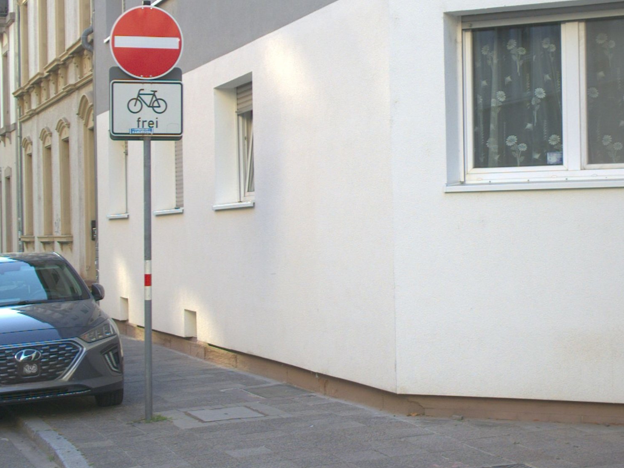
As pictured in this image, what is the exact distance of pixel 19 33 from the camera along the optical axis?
3468 cm

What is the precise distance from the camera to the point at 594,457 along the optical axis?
9531 millimetres

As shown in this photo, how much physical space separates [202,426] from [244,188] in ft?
16.4

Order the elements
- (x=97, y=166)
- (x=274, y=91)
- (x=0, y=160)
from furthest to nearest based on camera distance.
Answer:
(x=0, y=160) > (x=97, y=166) > (x=274, y=91)

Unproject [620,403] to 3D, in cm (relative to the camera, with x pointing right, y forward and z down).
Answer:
(220, 1028, 120)

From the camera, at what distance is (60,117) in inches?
1168

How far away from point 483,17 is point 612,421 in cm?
309

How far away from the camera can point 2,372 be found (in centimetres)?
1220

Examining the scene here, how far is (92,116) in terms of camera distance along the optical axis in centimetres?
2540

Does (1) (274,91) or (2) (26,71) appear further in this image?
(2) (26,71)

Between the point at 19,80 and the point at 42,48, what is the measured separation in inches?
156

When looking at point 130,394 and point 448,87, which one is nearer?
point 448,87

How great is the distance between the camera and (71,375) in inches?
485

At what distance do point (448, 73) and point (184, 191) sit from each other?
8809 millimetres

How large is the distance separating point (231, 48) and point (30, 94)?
17764 millimetres

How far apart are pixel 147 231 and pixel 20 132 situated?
15040 millimetres

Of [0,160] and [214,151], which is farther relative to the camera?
[0,160]

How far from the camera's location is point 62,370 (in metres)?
12.3

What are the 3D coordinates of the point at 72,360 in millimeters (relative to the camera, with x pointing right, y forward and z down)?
(-2051, 12368, 1079)

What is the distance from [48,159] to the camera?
3129 centimetres

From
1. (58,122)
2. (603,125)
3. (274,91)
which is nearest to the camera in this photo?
(603,125)

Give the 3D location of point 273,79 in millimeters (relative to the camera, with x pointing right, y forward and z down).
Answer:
(-385, 14397, -1529)

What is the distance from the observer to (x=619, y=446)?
389 inches
